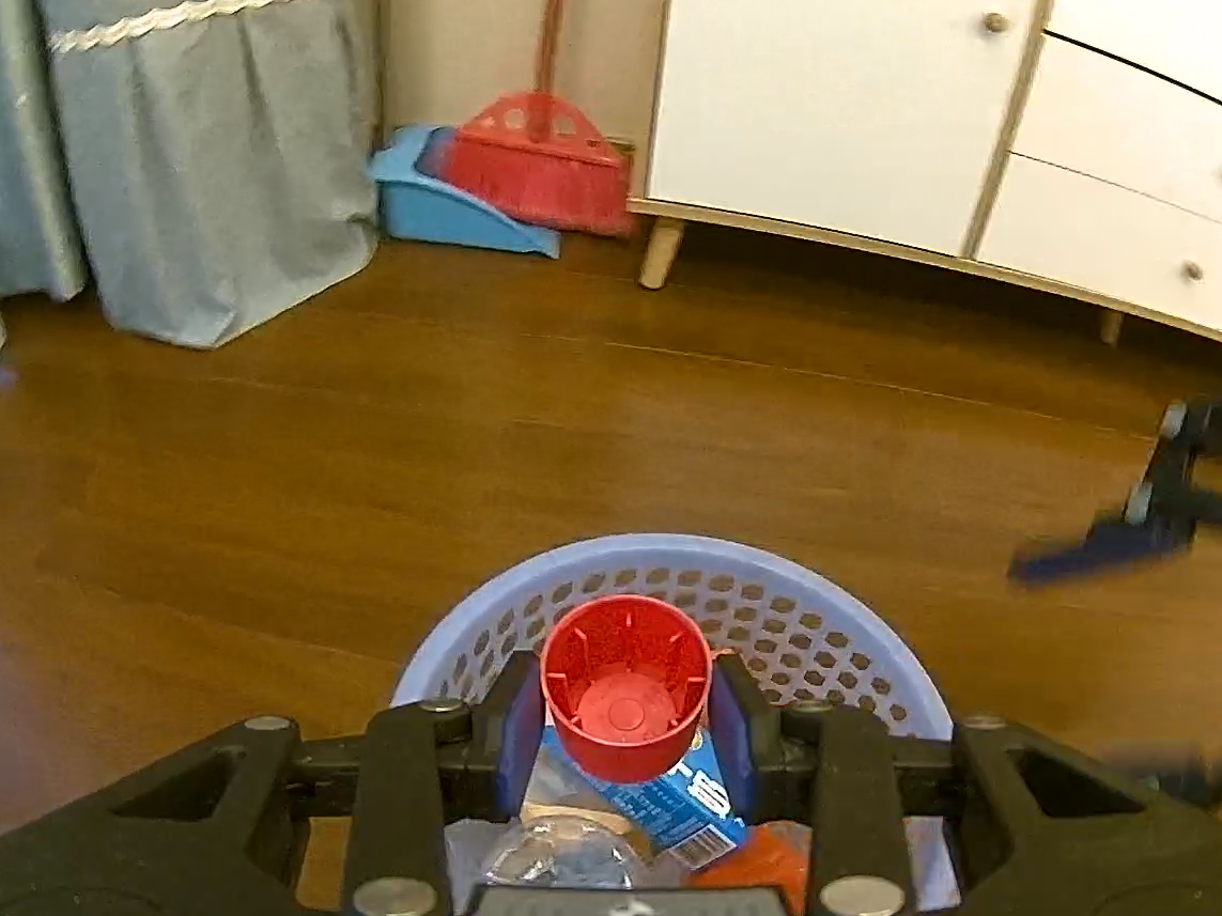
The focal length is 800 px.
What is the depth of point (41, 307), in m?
0.844
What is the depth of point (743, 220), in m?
0.861
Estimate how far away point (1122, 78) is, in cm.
67.2
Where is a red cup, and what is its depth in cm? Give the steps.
Pixel: (623, 664)
Opposite edges: (626, 595), (626, 782)
Size in the image = 782 - 595 = 187 px
Actual size: about 3.9 cm
Distance from the camera = focal length * actual size / size in the image = 800 * 3.9 / 187 = 16.7 cm
